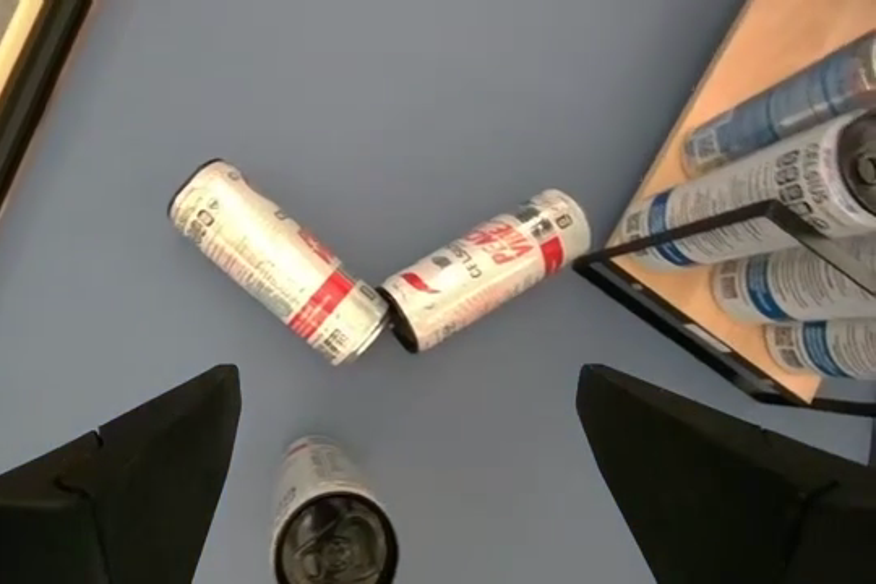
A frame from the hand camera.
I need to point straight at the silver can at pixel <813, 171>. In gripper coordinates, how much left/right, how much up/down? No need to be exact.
0.20 meters to the right and 0.03 meters up

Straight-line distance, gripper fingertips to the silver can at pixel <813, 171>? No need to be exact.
Approximately 0.26 meters

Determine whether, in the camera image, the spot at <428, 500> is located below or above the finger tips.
Below

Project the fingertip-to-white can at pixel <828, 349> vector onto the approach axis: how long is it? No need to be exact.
Approximately 0.22 meters

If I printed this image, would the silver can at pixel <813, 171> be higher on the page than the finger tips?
Yes

